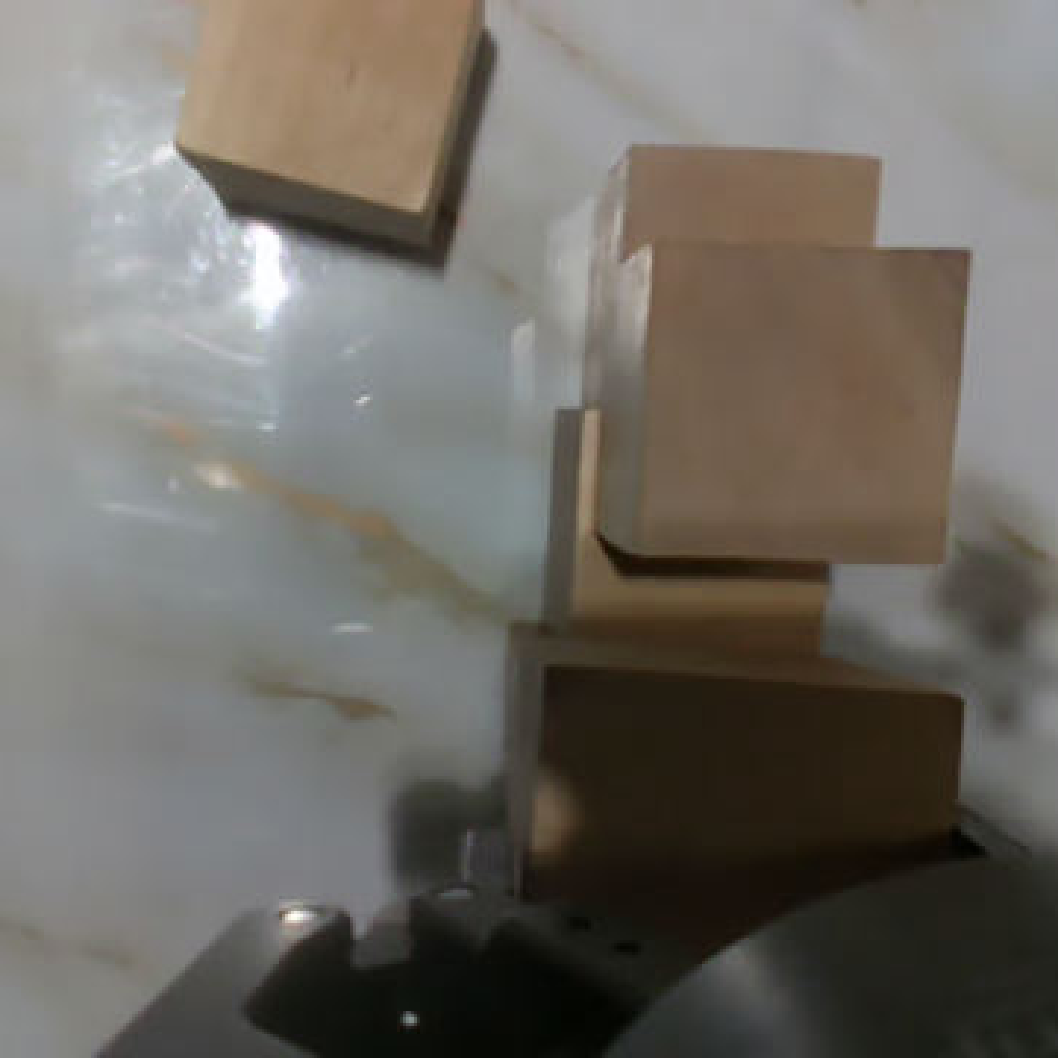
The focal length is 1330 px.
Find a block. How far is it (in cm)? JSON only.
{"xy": [327, 89], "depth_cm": 29.4}
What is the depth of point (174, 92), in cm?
34.7
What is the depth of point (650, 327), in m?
0.24
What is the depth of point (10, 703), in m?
0.35
